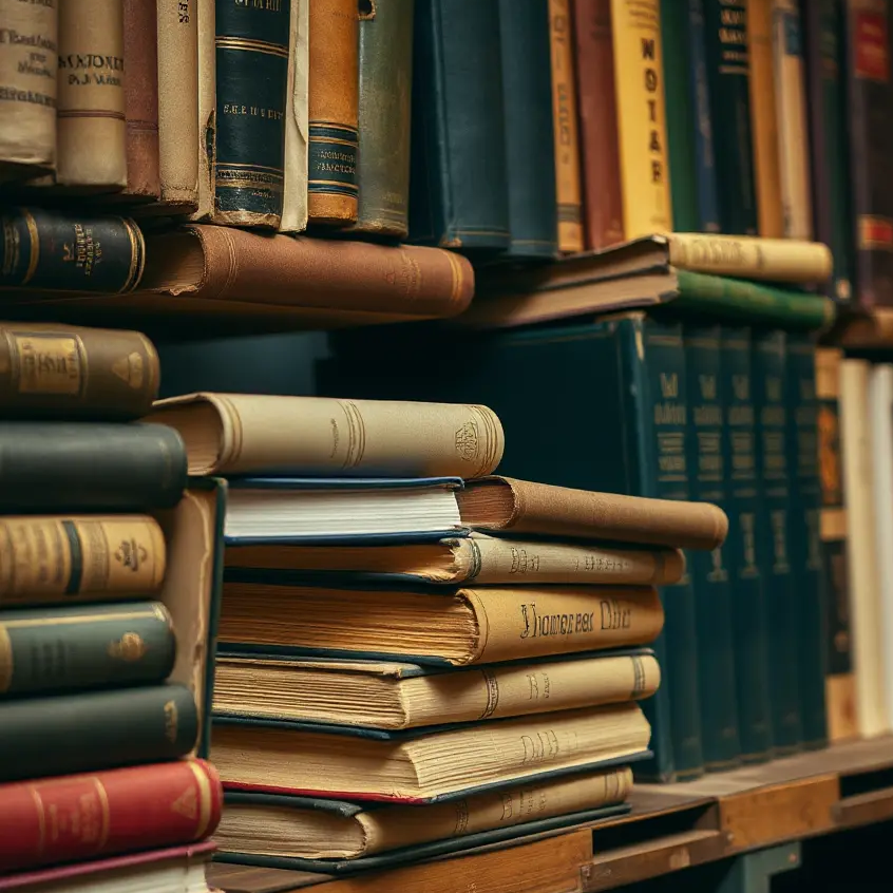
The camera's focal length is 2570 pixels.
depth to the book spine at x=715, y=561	154 cm
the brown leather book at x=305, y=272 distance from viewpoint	128 cm
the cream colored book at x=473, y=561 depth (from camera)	124 cm
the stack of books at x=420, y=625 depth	124 cm
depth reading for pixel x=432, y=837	125 cm
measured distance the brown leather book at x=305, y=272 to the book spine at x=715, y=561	38 cm
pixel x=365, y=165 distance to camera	132 cm
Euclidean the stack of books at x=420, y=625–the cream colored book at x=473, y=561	4 cm
